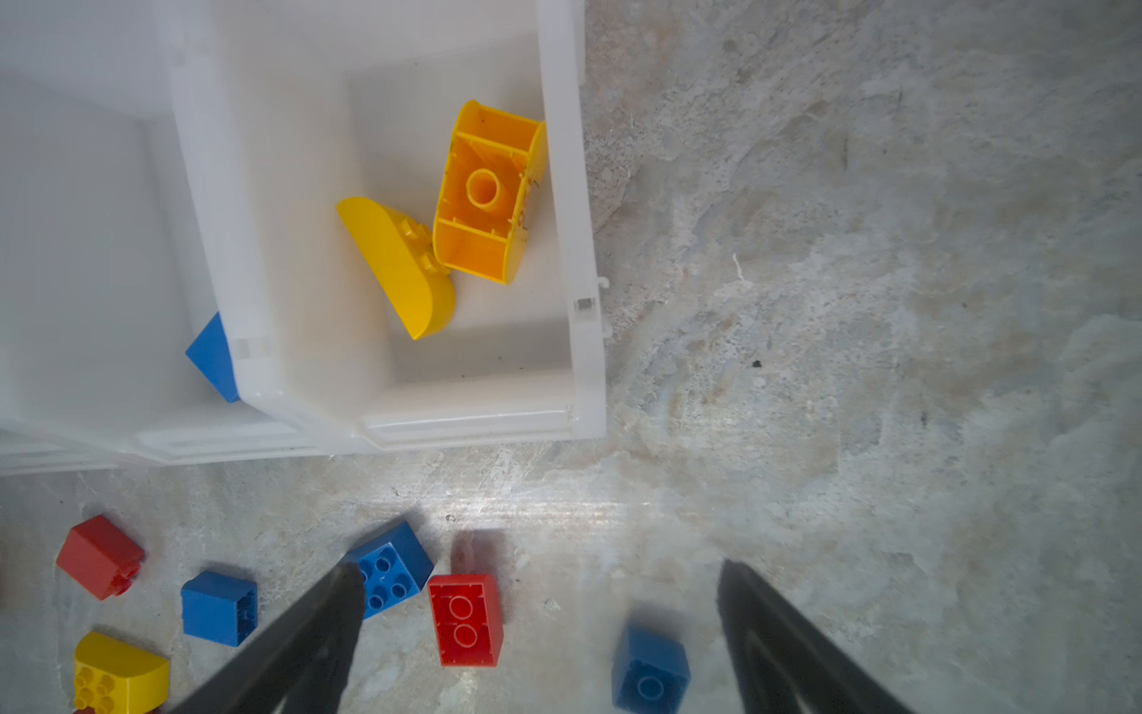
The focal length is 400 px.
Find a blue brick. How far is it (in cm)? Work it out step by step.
Position in the image: (394, 563)
Endpoints: (370, 540), (403, 600)
Apparent span = √((403 − 370)² + (600 − 540)²) = 68 px
Physical span ≈ 3.6 cm
Depth = focal length × physical span / apparent span = 400 × 3.6 / 68 = 21.2 cm
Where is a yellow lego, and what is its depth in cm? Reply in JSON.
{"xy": [497, 154], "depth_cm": 15.6}
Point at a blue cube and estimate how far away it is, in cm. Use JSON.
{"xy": [220, 601], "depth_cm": 24.6}
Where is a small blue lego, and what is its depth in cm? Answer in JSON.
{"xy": [208, 350], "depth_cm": 19.2}
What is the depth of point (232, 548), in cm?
25.7
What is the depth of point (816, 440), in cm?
19.5
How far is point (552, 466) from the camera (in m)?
0.22
